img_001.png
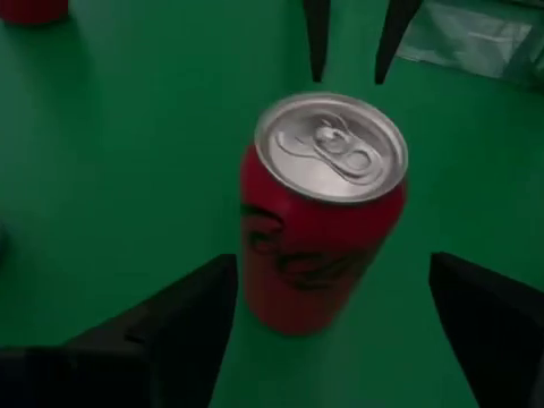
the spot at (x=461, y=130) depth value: 33.2 cm.
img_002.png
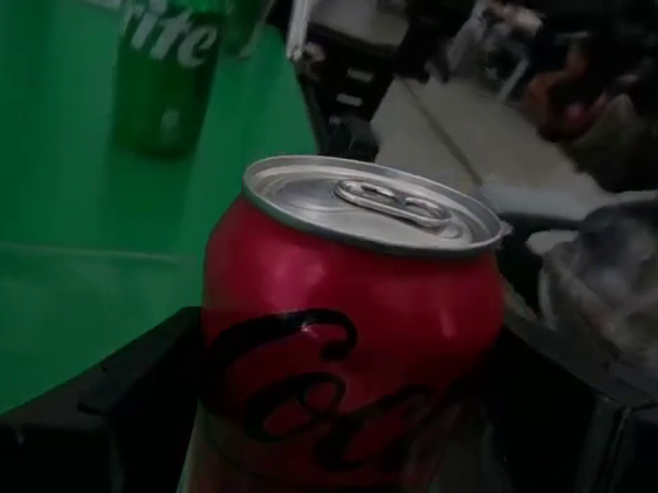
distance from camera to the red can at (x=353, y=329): 7.6 cm.
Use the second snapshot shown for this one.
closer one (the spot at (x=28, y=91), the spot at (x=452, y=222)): The spot at (x=452, y=222).
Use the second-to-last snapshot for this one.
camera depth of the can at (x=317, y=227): 12.1 cm.
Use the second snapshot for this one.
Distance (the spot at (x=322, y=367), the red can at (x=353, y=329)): 0.9 cm.
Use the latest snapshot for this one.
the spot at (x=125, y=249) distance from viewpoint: 24.3 cm.
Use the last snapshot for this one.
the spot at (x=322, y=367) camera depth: 7.7 cm.
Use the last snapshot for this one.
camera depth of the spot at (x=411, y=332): 7.7 cm.
